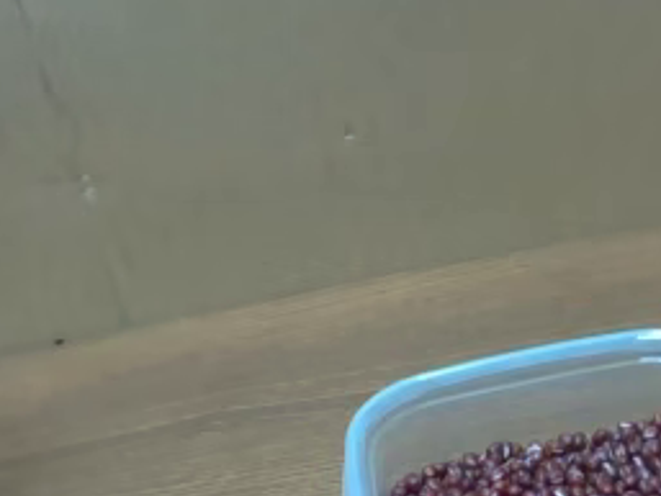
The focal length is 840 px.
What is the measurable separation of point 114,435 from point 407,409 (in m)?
0.235

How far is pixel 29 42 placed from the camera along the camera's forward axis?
57.0 cm

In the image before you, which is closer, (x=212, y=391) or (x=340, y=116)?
(x=212, y=391)

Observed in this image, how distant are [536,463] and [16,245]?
441mm

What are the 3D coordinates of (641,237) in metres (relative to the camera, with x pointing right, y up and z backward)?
(0.224, 0.007, -0.601)

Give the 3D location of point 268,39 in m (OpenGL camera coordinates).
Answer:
(-0.041, 0.139, -0.570)

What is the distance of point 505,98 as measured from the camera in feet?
1.922

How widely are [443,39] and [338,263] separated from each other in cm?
17.7

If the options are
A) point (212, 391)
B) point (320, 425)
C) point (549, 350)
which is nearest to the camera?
point (549, 350)

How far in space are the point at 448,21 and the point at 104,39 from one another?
0.755 ft

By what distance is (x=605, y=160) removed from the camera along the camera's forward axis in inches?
23.70

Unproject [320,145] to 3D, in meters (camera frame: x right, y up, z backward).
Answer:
(-0.007, 0.072, -0.596)

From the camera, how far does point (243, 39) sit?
1.870 ft

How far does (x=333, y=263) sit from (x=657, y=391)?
1.057 feet

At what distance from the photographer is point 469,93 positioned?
1.916 feet

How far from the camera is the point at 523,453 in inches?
13.26

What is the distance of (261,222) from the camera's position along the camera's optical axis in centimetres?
61.7

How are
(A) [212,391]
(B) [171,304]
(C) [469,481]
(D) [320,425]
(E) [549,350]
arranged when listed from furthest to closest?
1. (B) [171,304]
2. (A) [212,391]
3. (D) [320,425]
4. (E) [549,350]
5. (C) [469,481]

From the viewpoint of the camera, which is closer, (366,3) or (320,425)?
(320,425)

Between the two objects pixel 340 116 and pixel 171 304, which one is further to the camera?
pixel 171 304

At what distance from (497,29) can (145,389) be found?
0.335 meters

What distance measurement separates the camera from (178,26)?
567 millimetres

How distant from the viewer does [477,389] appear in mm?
344
